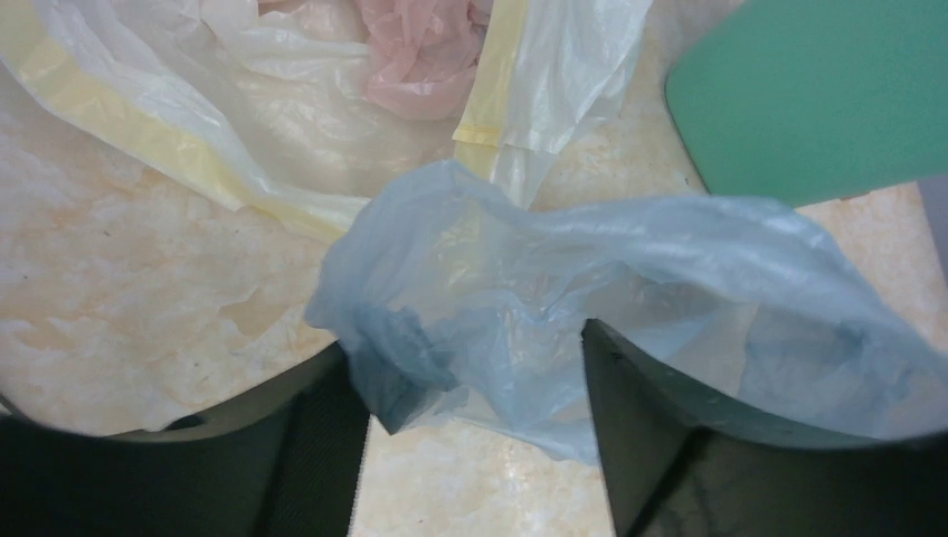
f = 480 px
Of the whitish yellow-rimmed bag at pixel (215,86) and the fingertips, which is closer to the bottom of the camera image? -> The fingertips.
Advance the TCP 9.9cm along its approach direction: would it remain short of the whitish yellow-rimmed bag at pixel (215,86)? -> Yes.
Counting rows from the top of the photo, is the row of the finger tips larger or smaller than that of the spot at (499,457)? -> Smaller.
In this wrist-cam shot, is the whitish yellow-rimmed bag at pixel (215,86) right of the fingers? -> No.
